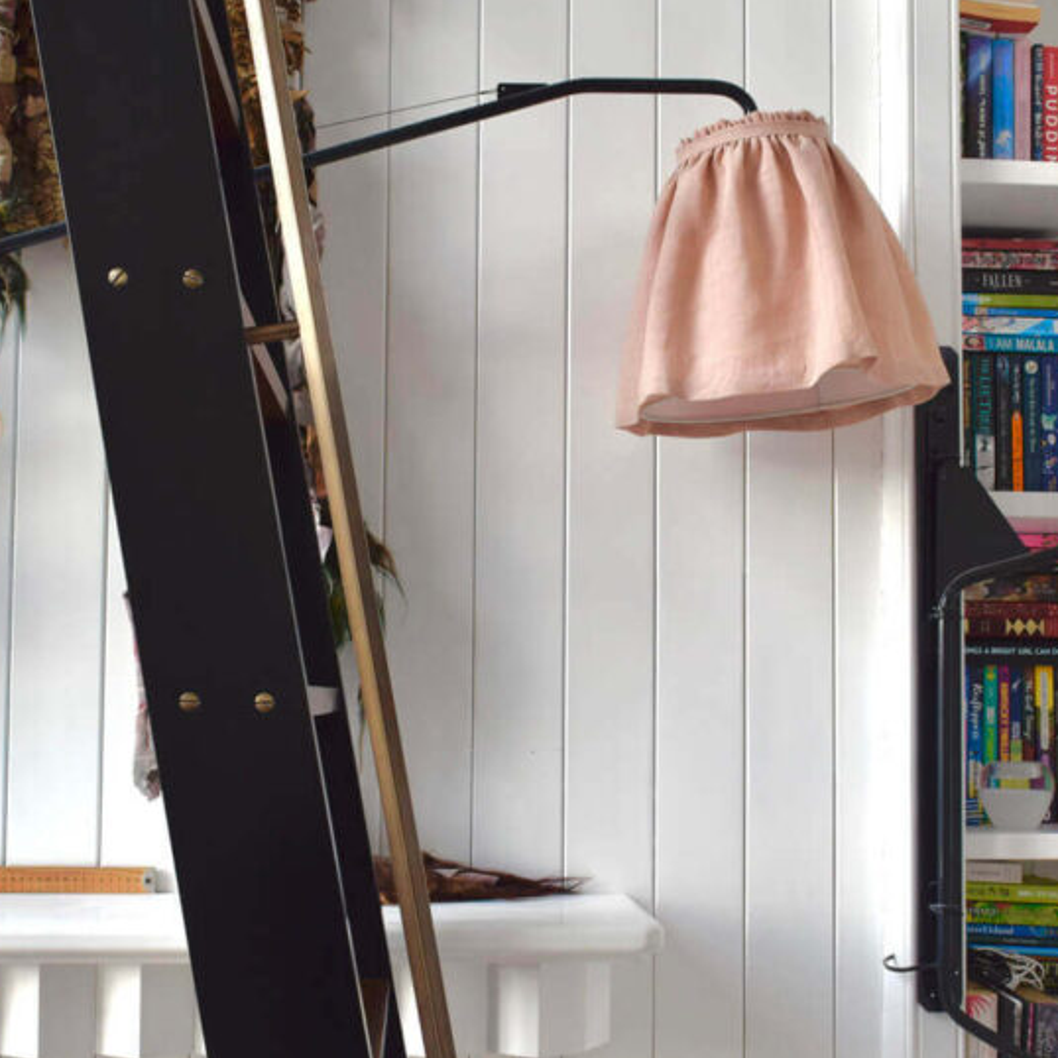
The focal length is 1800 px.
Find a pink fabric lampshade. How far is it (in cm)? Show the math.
Location: (769, 293)
Endpoints: (769, 117), (777, 429)
Size in the image = sqrt((777 - 769)**2 + (429 - 117)**2) = 312 px
Actual size ~ 33.7 cm
Distance from the camera = focal length * actual size / size in the image = 1800 * 33.7 / 312 = 194.4 cm
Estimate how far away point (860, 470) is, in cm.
217.4
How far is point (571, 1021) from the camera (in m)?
1.892
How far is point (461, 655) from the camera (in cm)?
212.6
